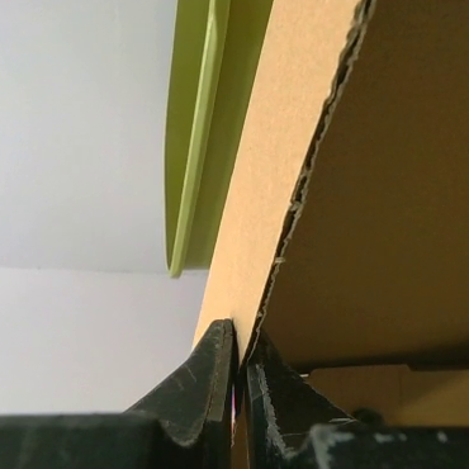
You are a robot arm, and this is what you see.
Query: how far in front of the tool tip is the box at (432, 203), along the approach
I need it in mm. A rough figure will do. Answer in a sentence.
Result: The remaining forward travel before the fingers are even with the box at (432, 203) is 47 millimeters.
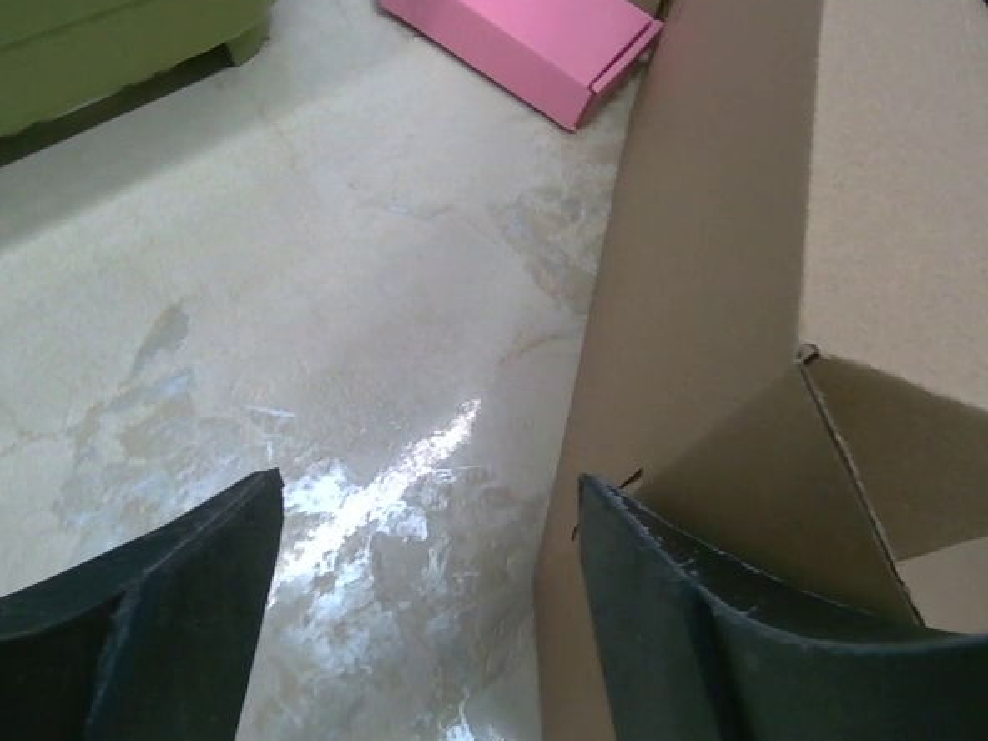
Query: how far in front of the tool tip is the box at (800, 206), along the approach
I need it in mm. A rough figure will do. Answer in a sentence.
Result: The remaining forward travel before the fingers are even with the box at (800, 206) is 11 millimeters.
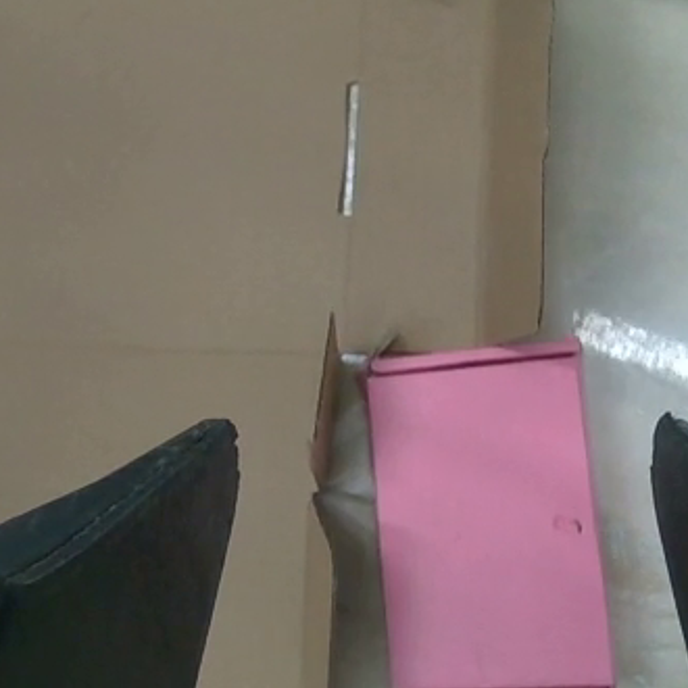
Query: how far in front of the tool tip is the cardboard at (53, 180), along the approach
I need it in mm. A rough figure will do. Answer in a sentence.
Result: The remaining forward travel before the fingers are even with the cardboard at (53, 180) is 222 millimeters.
